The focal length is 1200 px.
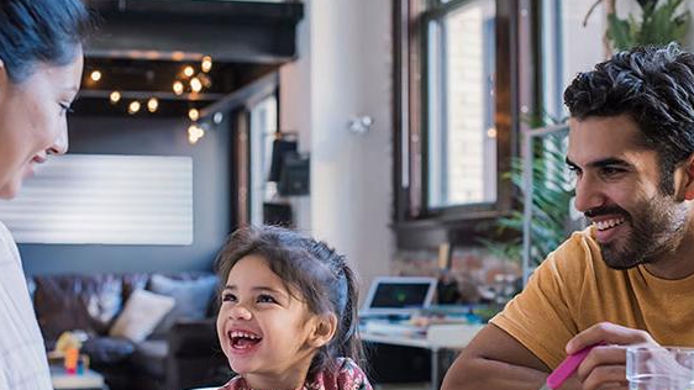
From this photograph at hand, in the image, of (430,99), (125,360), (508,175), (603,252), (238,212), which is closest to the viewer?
(603,252)

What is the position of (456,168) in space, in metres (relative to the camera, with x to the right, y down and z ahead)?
(0.67, -0.16, 7.34)

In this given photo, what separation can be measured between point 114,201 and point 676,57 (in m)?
9.07

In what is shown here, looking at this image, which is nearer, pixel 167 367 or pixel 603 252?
pixel 603 252

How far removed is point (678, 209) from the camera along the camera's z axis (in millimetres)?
2059

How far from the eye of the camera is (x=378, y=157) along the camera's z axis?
801 cm

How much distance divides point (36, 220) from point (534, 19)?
573cm

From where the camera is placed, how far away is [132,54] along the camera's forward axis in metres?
7.90

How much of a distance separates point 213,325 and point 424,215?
155cm

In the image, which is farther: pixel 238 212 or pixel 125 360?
pixel 238 212

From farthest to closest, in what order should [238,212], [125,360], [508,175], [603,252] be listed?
[238,212] → [125,360] → [508,175] → [603,252]

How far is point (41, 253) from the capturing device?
10552 millimetres

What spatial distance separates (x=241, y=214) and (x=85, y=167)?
145 centimetres

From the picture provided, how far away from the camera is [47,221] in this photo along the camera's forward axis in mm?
10630

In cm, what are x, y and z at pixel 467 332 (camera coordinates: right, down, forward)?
(49, 56, 489)

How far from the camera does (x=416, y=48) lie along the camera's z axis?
308 inches

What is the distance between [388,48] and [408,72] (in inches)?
11.6

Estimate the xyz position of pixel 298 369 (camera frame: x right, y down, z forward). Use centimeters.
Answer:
(-9, 31, 212)

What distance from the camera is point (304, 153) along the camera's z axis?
808 cm

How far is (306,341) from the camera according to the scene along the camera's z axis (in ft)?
7.00

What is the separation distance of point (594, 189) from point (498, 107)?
4560 mm

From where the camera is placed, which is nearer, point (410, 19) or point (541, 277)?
point (541, 277)

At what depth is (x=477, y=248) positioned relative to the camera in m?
6.80
